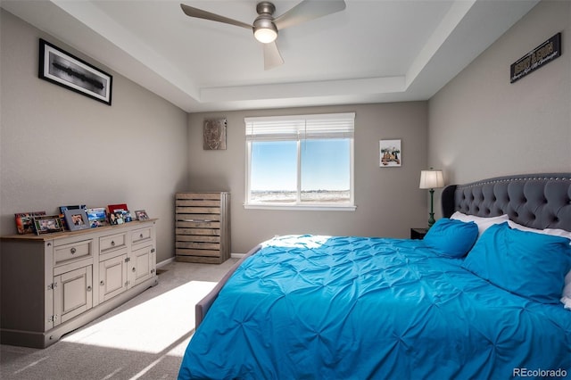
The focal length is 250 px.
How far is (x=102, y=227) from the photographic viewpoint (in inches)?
95.8

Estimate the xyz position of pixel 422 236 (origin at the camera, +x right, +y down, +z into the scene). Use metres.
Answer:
(1.77, 0.60, 3.21)

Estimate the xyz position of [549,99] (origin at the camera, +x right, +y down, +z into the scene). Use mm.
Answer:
(1844, -633, 1741)

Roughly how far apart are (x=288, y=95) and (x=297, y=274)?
9.30 feet

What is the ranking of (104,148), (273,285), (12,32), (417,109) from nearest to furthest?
(273,285), (12,32), (104,148), (417,109)

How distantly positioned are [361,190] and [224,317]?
10.5ft

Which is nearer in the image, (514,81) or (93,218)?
(514,81)

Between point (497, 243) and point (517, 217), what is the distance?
564 millimetres

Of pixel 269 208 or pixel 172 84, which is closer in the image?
pixel 172 84

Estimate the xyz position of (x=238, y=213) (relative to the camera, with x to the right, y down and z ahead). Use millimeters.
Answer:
(-821, 414, 4363)

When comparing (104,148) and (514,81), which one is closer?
(514,81)

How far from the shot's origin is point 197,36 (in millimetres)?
2602

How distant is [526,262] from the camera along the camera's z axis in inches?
53.6

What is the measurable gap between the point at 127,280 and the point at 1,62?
2.12 metres

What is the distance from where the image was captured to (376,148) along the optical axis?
4004mm

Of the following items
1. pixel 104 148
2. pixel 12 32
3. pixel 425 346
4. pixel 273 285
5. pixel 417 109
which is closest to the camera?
pixel 425 346

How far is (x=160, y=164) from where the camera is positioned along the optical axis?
12.4ft

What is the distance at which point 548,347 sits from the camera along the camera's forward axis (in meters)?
1.08

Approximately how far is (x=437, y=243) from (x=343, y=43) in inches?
89.4

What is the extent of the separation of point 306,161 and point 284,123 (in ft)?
2.49

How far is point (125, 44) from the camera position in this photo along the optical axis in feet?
8.28

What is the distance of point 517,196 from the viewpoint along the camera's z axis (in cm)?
194

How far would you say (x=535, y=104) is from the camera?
1.85m
